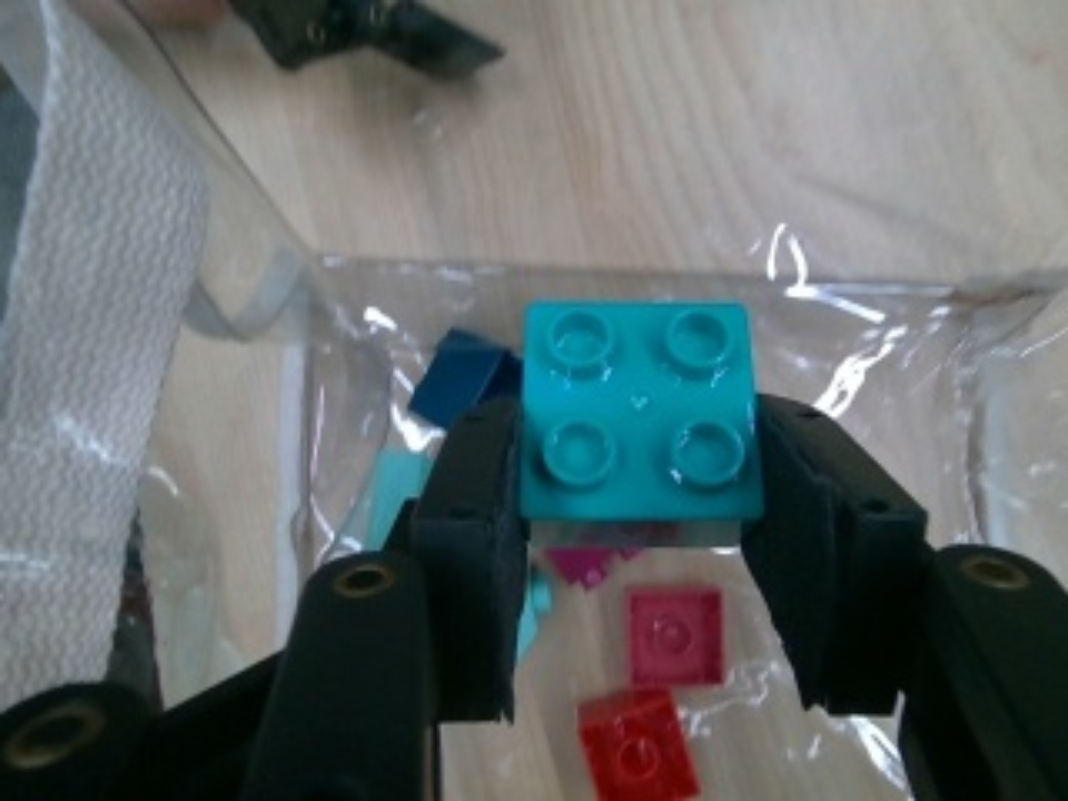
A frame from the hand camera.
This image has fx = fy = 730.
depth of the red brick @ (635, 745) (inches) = 8.9
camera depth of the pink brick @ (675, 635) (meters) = 0.237
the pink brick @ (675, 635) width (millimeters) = 30
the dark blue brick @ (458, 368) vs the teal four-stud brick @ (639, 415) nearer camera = teal four-stud brick
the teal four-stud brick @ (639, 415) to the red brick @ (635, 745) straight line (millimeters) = 161
